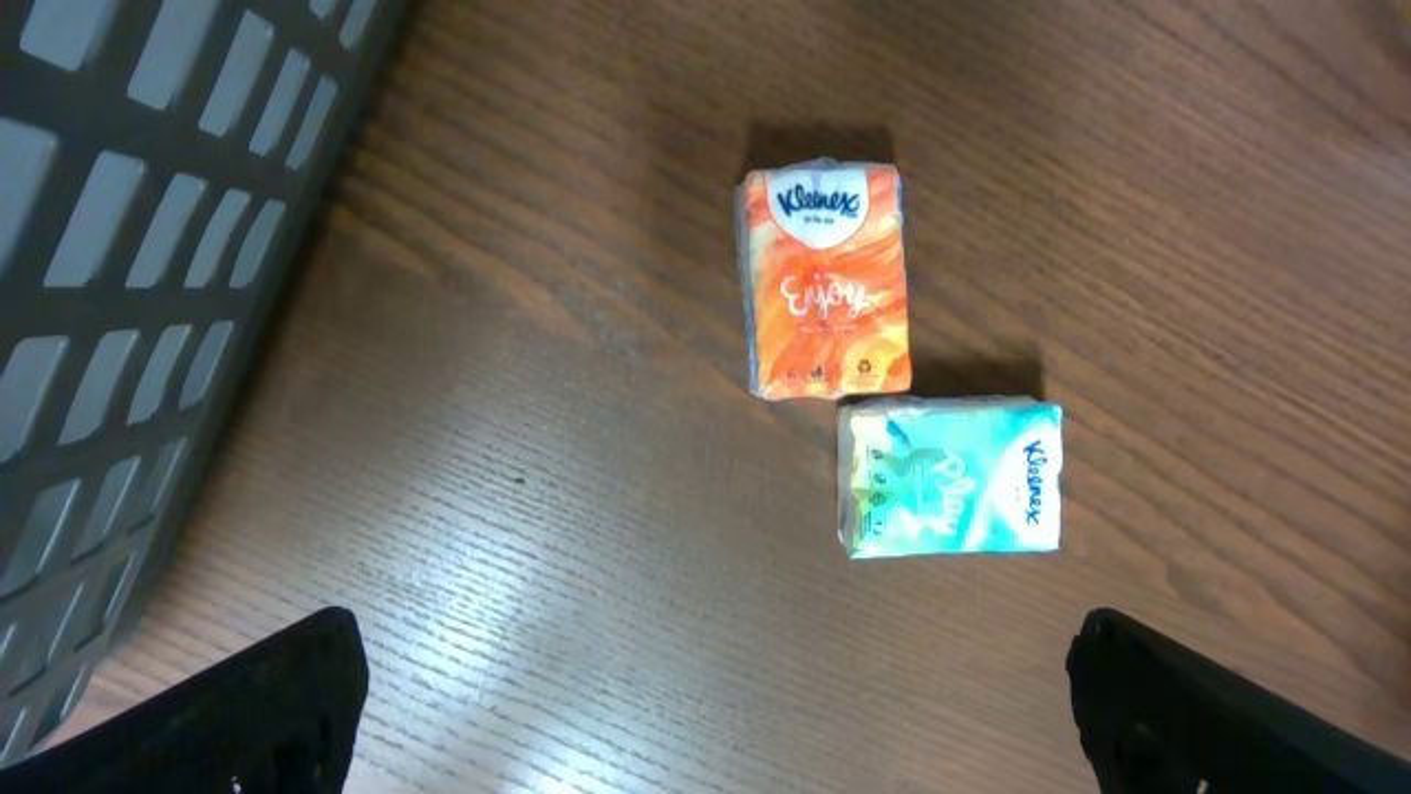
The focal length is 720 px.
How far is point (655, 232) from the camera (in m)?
0.253
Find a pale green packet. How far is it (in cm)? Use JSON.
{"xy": [949, 462], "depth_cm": 23.7}
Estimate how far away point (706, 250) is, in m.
0.255
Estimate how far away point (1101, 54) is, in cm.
26.0
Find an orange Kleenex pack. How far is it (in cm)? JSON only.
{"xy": [821, 208], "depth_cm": 22.9}
